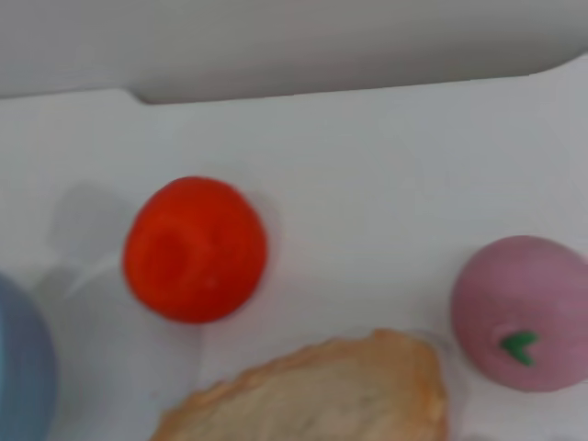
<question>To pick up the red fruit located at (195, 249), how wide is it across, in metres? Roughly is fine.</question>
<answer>About 0.08 m</answer>
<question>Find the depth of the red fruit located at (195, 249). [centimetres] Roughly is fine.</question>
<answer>About 30 cm</answer>
